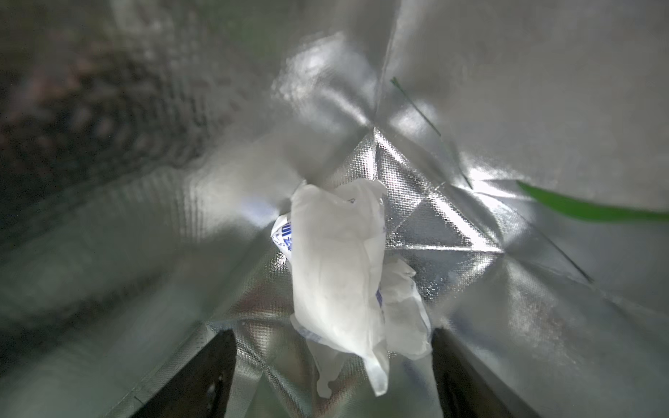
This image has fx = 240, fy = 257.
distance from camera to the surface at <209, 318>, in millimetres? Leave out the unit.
242
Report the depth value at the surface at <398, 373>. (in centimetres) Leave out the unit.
22.7
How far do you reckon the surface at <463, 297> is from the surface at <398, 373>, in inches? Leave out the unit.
3.5
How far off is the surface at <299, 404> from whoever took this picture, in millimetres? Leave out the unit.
238
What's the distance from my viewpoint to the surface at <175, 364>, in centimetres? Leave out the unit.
23.9
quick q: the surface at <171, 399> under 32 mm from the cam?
No.
